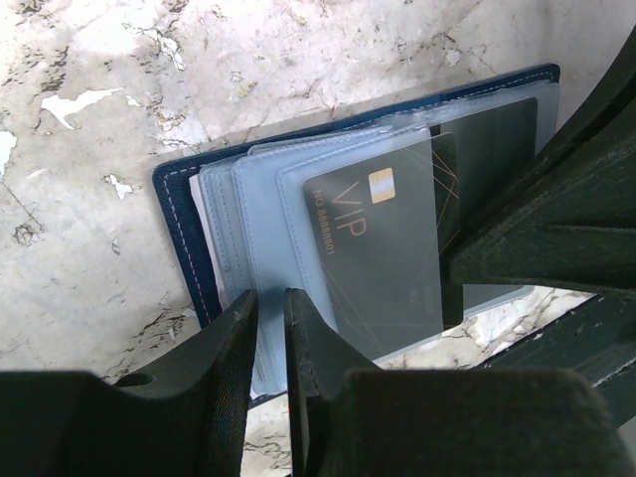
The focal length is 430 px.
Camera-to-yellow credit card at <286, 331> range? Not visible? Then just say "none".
none

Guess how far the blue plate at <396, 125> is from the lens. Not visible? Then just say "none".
none

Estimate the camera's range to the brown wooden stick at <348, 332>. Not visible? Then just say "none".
none

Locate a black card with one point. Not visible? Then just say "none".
<383, 258>

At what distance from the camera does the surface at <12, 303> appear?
12 centimeters

